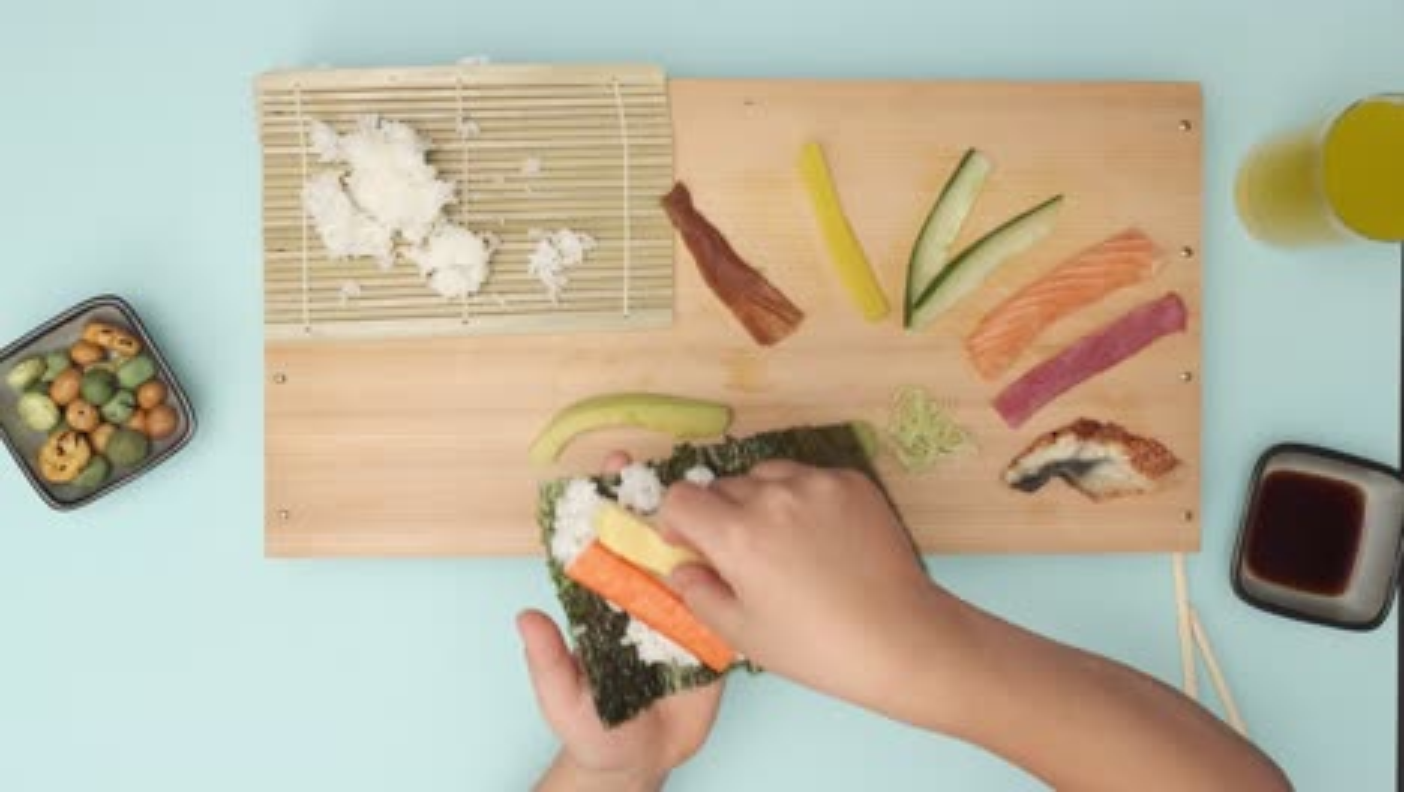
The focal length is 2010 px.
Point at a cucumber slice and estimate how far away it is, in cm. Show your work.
Position in the image: (943, 226)
Edges: (904, 325), (979, 154)
Size in pixels = √((979 − 904)² + (325 − 154)²) = 187 px
Actual size ≈ 11.0 cm
Distance from the camera = focal length × actual size ÷ size in pixels = 2010 × 11.0 ÷ 187 = 118.2 cm
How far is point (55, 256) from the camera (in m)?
1.199
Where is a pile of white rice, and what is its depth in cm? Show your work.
Position in the image: (391, 205)
Edges: (313, 133), (481, 286)
Size in pixels = √((481 − 313)² + (286 − 133)²) = 227 px
Actual size ≈ 13.1 cm
Distance from the camera = focal length × actual size ÷ size in pixels = 2010 × 13.1 ÷ 227 = 116.0 cm
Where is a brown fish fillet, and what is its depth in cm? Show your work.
Position in the image: (1093, 460)
Edges: (1009, 463), (1177, 460)
Size in pixels = √((1177 − 1009)² + (463 − 460)²) = 168 px
Actual size ≈ 10.0 cm
Distance from the camera = focal length × actual size ÷ size in pixels = 2010 × 10.0 ÷ 168 = 119.6 cm
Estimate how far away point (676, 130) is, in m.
1.173
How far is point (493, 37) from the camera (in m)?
1.202
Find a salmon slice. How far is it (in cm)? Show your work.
Position in the image: (1060, 298)
Edges: (970, 358), (1150, 241)
Size in pixels = √((1150 − 970)² + (358 − 241)²) = 215 px
Actual size ≈ 12.7 cm
Distance from the camera = focal length × actual size ÷ size in pixels = 2010 × 12.7 ÷ 215 = 118.7 cm
